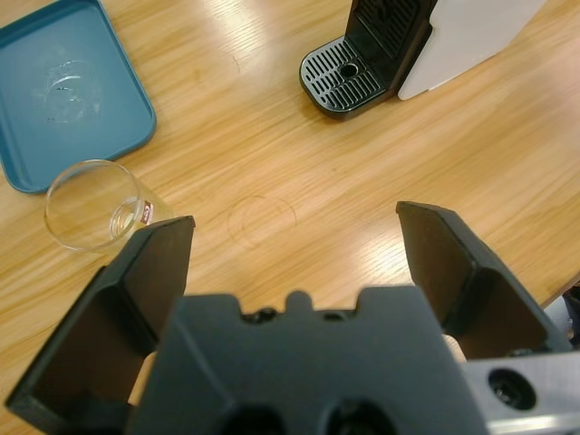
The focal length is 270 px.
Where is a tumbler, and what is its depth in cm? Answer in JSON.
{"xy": [93, 205], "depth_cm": 29.0}
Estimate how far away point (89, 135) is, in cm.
30.1
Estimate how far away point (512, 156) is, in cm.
31.9
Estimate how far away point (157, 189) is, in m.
0.29
